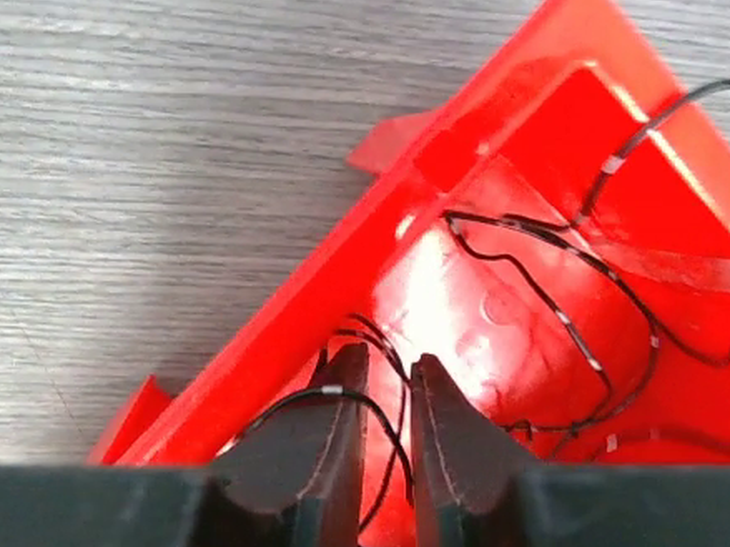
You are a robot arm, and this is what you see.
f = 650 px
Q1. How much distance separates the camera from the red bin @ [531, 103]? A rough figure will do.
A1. about 10 centimetres

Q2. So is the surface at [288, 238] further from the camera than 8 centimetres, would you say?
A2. yes

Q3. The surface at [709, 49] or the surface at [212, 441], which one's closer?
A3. the surface at [212, 441]

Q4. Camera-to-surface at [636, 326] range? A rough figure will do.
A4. about 19 centimetres

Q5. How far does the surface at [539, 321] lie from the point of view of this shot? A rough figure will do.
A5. about 18 centimetres

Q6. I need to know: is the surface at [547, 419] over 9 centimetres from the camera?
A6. yes

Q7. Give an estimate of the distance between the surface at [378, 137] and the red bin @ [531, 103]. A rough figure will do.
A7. about 8 centimetres

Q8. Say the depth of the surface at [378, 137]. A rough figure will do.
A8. about 17 centimetres

